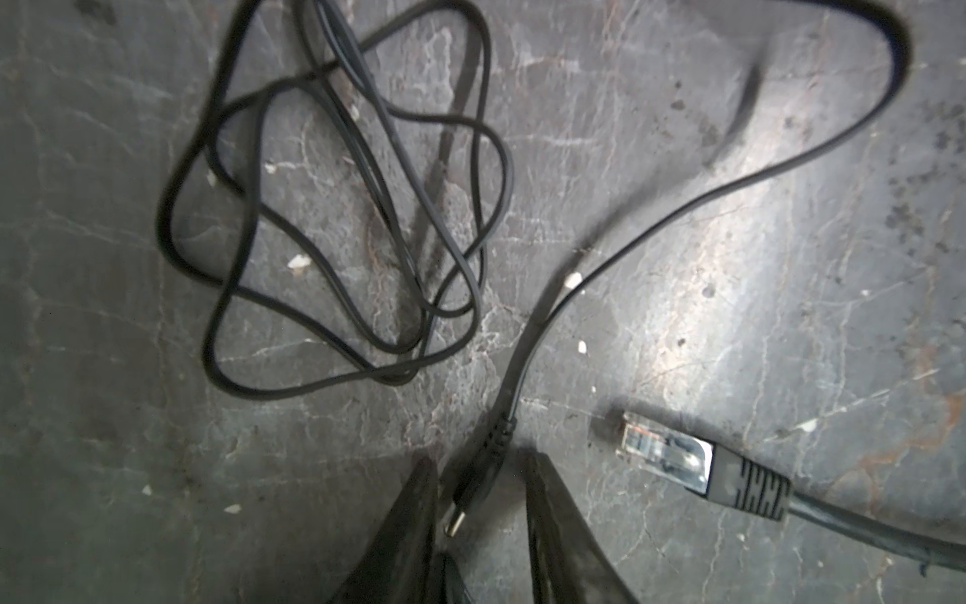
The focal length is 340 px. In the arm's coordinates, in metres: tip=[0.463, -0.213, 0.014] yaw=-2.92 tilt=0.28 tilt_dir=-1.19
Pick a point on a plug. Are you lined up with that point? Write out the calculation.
Plug: at (478, 476)
Spot straight below the gripper: (478, 479)
Error right in the image ≈ 0.000 m
Error up in the image ≈ 0.001 m
Image right, in the arm's axes = (cos(yaw), sin(yaw)) = (cos(-2.92), sin(-2.92)) = (-0.976, -0.220)
Image up, in the arm's axes = (-sin(yaw), cos(yaw)) = (0.220, -0.976)
Move = error right × image right + error up × image up = 0.000 × (-0.976, -0.220) + 0.001 × (0.220, -0.976) = (0.000, -0.001) m
New position = tip + move = (0.463, -0.213) + (0.000, -0.001) = (0.463, -0.214) m
Distance to move = √(0.000² + (-0.001)²) = 0.001 m
Lined up (within 0.02 m)? 0.001 < 0.02, so yes
